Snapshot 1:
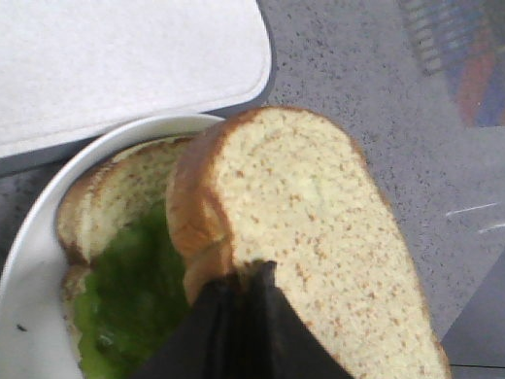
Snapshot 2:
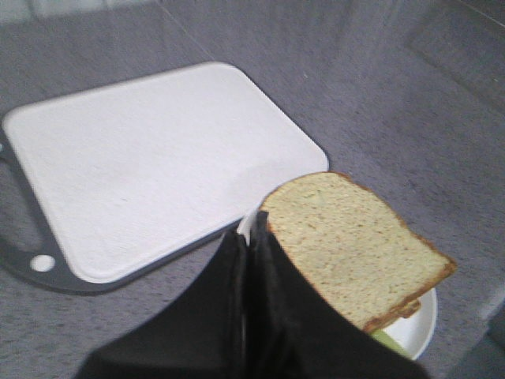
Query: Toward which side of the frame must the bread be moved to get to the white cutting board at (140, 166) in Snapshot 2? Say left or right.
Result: Left
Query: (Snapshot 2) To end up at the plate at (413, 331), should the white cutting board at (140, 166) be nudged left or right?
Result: Right
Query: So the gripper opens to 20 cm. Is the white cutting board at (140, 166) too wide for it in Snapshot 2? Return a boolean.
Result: True
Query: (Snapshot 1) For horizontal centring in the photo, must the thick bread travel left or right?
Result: Right
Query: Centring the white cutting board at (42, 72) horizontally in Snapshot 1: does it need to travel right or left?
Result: Right
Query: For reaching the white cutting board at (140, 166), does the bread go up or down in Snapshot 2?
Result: Up
